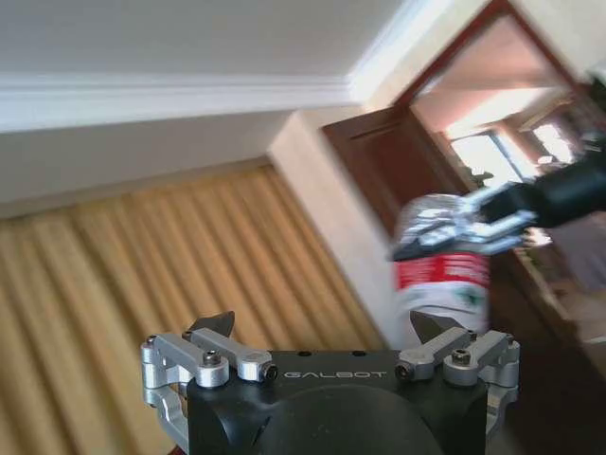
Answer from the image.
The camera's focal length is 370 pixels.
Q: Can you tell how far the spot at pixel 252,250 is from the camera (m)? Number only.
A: 1.92
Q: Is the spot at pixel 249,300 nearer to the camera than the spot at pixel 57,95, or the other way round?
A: spot at pixel 57,95
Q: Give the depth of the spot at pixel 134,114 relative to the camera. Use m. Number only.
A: 1.31
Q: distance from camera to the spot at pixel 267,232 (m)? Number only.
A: 2.01
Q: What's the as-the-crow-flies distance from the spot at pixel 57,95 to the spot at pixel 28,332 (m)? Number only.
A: 0.82
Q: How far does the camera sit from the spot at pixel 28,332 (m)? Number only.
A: 1.31
